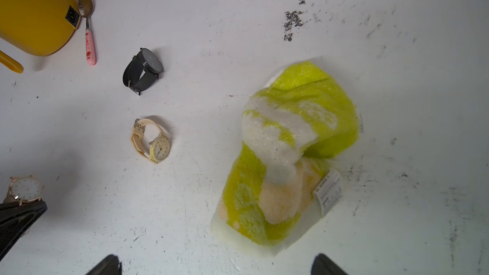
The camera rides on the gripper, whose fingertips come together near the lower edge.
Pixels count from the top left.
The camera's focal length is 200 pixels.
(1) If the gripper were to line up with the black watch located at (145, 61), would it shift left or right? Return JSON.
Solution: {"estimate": "left"}
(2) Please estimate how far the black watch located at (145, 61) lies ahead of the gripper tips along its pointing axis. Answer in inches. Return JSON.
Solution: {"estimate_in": 9.8}
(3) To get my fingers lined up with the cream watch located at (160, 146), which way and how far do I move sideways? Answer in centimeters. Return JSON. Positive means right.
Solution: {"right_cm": -7.7}
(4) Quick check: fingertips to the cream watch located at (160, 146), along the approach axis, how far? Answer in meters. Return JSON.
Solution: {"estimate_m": 0.179}
